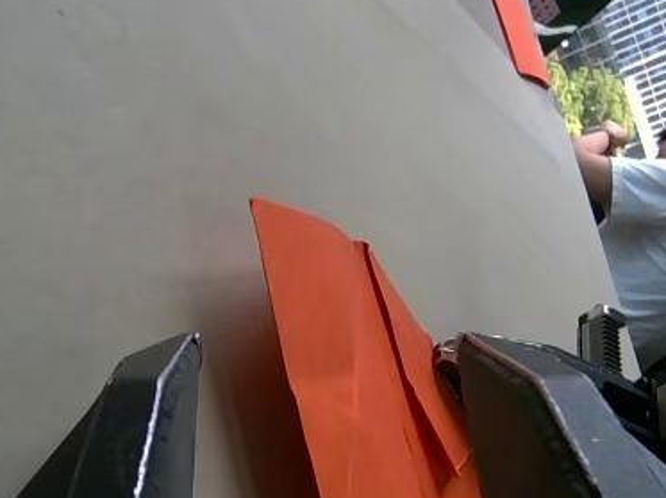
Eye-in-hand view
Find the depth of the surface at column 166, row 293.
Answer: 12.8cm.
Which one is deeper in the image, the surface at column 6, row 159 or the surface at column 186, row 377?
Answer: The surface at column 6, row 159.
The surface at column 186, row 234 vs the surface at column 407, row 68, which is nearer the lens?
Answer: The surface at column 186, row 234.
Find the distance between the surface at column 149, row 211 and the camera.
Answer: 13.4cm.
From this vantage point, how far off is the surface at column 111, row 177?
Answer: 12.8cm.
